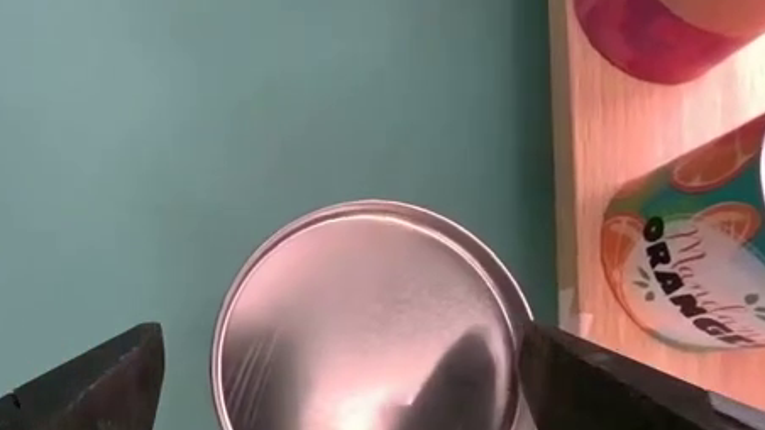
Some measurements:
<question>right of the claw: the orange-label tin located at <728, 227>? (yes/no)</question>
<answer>Yes</answer>
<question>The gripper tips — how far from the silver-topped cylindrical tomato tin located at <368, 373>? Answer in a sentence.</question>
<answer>The silver-topped cylindrical tomato tin located at <368, 373> is located 0.9 cm from the end effector's fingertips.</answer>
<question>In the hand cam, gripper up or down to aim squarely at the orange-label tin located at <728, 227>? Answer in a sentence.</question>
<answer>In this camera frame, the fingers aim at the orange-label tin located at <728, 227> once they move up.</answer>
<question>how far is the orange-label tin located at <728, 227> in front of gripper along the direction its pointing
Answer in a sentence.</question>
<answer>Along the gripper's pointing direction, the orange-label tin located at <728, 227> lies ahead of the fingertips by 3.5 cm.</answer>
